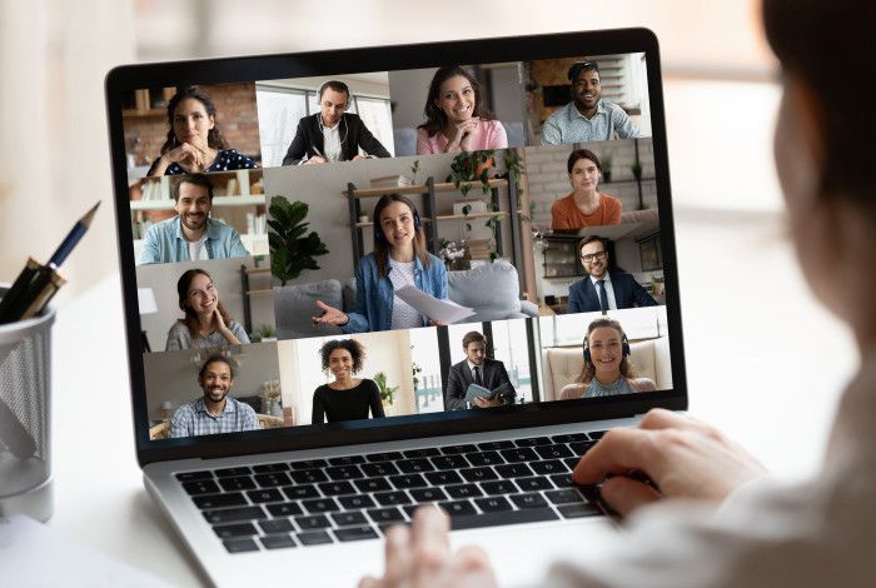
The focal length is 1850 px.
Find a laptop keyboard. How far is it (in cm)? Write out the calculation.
Position in the image: (391, 492)
Edge pixels: (199, 507), (593, 492)
Size in pixels = sqrt((593 - 199)^2 + (507 - 492)^2) = 394 px
Physical size ≈ 20.3 cm
Depth = focal length * physical size / size in pixels = 1850 * 20.3 / 394 = 95.3 cm
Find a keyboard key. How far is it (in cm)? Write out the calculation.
Position in the image: (502, 518)
Edge pixels: (451, 523), (555, 513)
Size in pixels = sqrt((555 - 451)^2 + (523 - 513)^2) = 104 px
Physical size ≈ 5.2 cm
Depth = focal length * physical size / size in pixels = 1850 * 5.2 / 104 = 92.5 cm
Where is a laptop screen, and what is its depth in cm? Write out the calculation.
Position in the image: (393, 242)
Edge pixels: (123, 262), (668, 222)
Size in pixels = sqrt((668 - 123)^2 + (262 - 222)^2) = 546 px
Physical size ≈ 30.6 cm
Depth = focal length * physical size / size in pixels = 1850 * 30.6 / 546 = 103.7 cm
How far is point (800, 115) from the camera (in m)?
0.688
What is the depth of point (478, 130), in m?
1.043
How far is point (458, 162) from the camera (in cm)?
103.6
